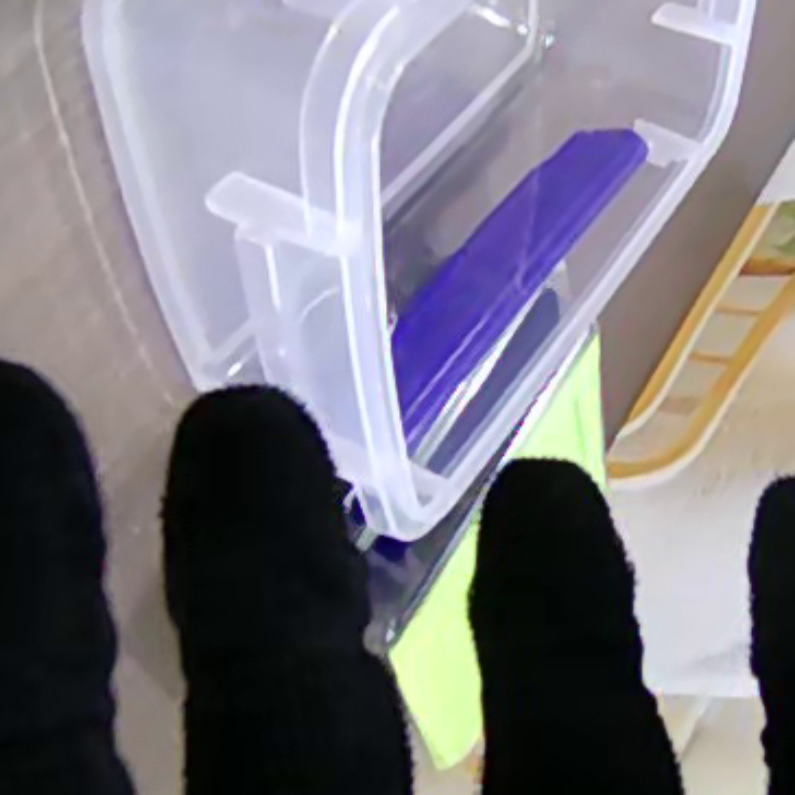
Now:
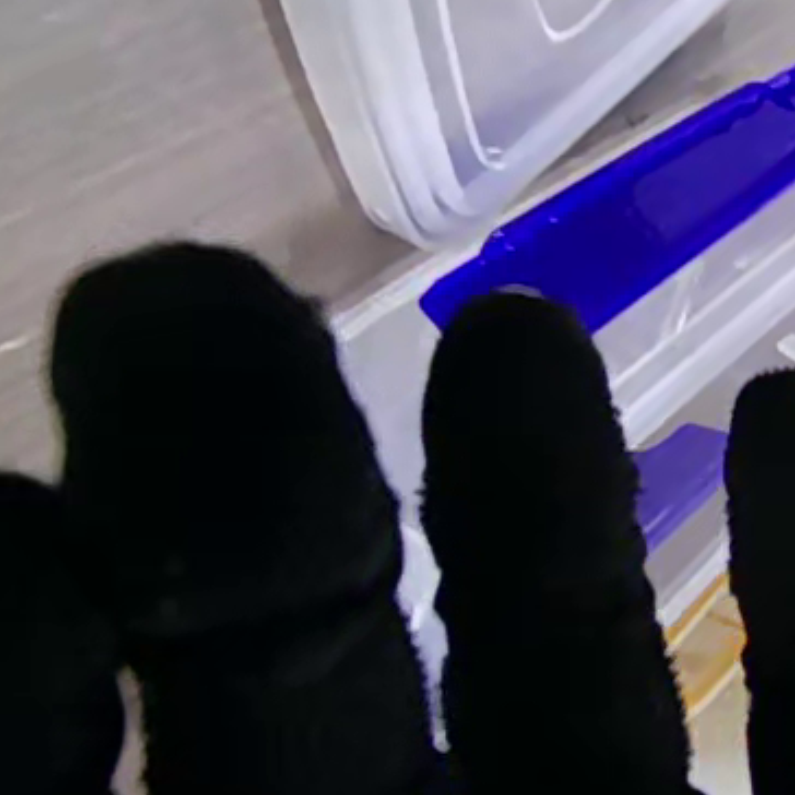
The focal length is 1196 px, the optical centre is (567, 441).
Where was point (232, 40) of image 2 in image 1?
out of view
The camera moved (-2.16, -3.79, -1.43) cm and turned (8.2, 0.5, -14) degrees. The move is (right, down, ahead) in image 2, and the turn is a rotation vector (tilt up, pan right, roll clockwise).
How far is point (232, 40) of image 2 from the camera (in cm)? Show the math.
Same point in image 1: out of view, so can't triangulate
Estimated depth ≈ 18.7 cm
